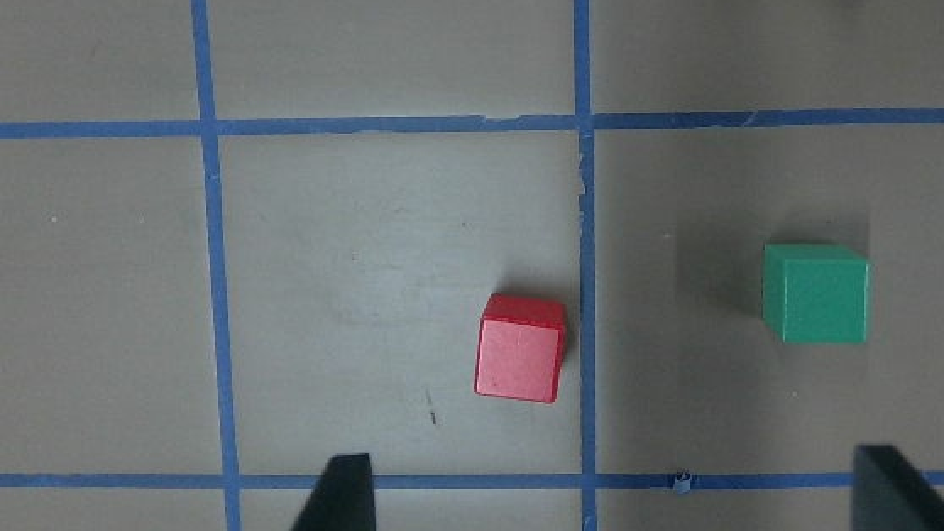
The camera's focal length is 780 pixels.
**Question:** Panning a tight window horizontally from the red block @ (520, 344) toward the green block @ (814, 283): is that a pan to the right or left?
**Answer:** right

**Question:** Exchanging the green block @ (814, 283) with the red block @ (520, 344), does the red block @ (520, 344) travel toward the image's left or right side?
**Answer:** right

